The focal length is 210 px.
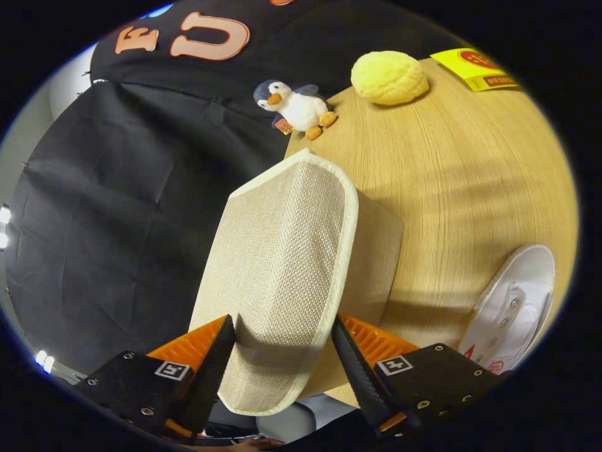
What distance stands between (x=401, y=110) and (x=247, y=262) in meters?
0.406

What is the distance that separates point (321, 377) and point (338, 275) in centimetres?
12.2

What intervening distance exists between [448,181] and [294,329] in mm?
266

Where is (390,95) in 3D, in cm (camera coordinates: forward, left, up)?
(27.2, -17.0, 27.0)

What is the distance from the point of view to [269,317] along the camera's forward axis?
110 millimetres

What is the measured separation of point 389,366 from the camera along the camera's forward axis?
63 millimetres

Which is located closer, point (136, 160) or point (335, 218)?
point (335, 218)

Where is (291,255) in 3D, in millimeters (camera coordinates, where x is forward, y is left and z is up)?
(122, 6, -21)

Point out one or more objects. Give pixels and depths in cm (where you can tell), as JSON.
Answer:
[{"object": "yellow bun-shaped toy", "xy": [389, 78]}, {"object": "wooden table", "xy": [467, 176]}, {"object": "plush penguin", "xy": [294, 107], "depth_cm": 44.2}, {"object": "yellow packet", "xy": [473, 69]}]

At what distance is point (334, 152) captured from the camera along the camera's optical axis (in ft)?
1.435

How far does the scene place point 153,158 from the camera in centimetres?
70.1

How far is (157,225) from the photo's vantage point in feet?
2.336

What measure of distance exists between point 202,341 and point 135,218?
2.794 feet

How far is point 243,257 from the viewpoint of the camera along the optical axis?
0.544 ft

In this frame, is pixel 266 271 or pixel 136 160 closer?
pixel 266 271

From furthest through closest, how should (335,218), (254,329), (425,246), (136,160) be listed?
1. (136,160)
2. (425,246)
3. (335,218)
4. (254,329)

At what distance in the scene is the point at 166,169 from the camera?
73.8 centimetres

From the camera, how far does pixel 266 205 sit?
0.546 ft
